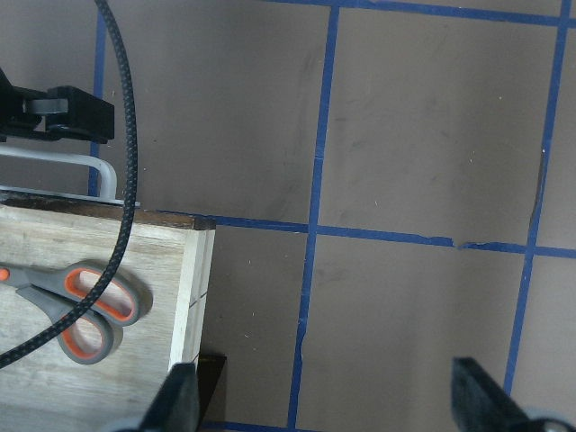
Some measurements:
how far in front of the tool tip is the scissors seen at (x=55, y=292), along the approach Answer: 0.179 m
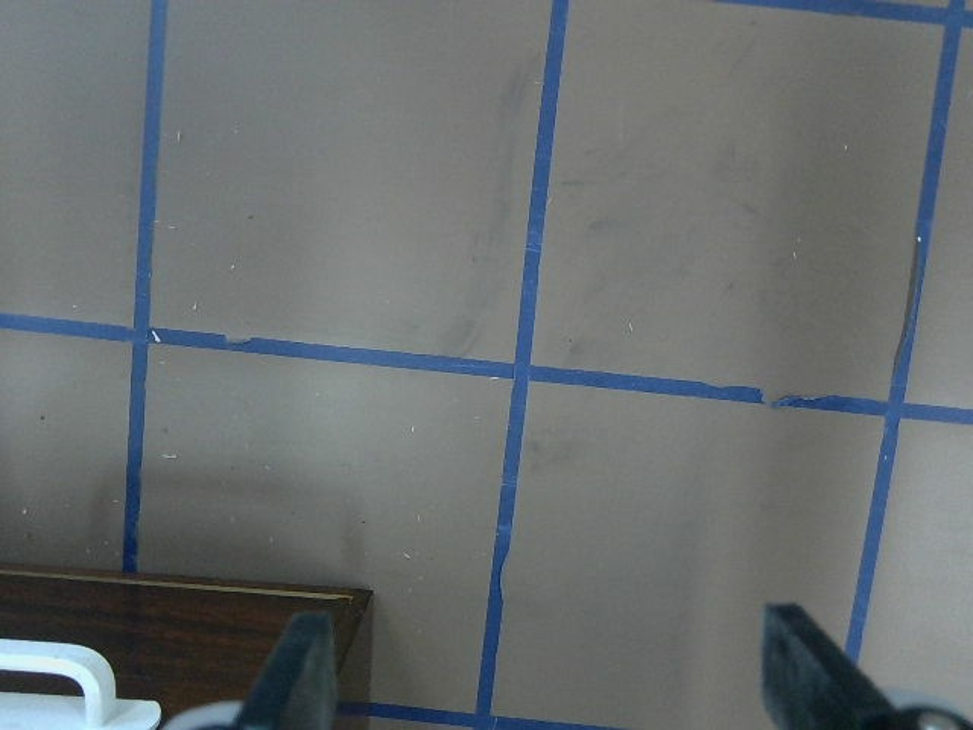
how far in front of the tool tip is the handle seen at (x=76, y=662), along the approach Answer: 0.128 m
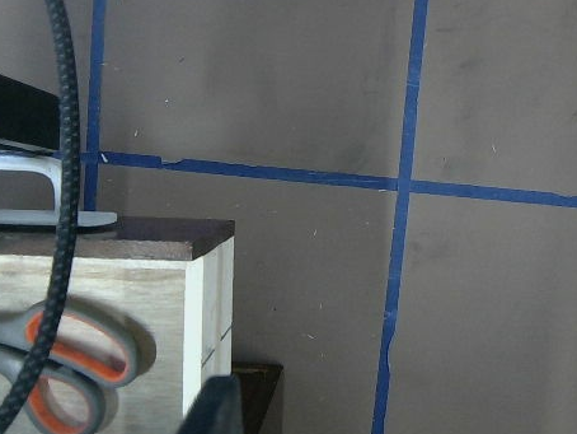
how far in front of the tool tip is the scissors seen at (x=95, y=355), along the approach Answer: 0.149 m
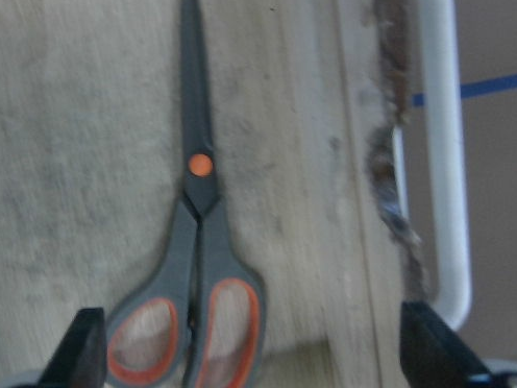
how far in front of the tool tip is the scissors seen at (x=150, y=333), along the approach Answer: 0.064 m
